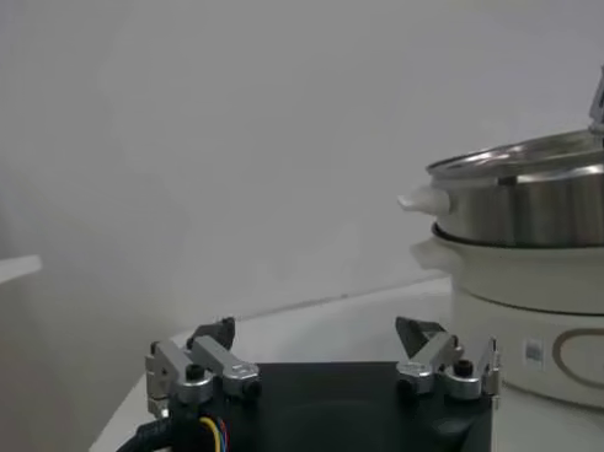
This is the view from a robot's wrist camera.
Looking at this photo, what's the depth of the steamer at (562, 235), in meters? 0.317 m
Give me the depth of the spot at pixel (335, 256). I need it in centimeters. 73.9 cm
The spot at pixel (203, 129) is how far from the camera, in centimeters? 70.2 cm
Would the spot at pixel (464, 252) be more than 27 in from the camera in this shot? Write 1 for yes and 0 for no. 0
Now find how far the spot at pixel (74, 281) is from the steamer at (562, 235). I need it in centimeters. 75.9 cm
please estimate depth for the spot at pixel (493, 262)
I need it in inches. 14.4 in
